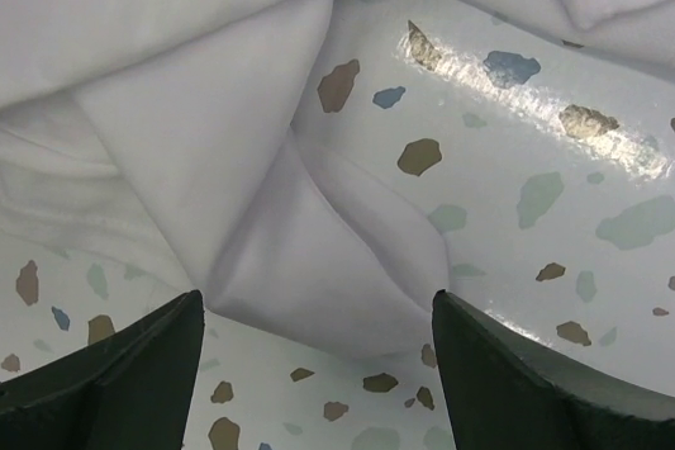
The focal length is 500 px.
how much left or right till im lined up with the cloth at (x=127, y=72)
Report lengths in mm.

59 mm to the left

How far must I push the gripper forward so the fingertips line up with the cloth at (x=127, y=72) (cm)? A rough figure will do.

6 cm

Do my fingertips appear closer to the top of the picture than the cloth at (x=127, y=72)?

no

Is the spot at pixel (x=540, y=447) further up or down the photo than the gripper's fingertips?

down

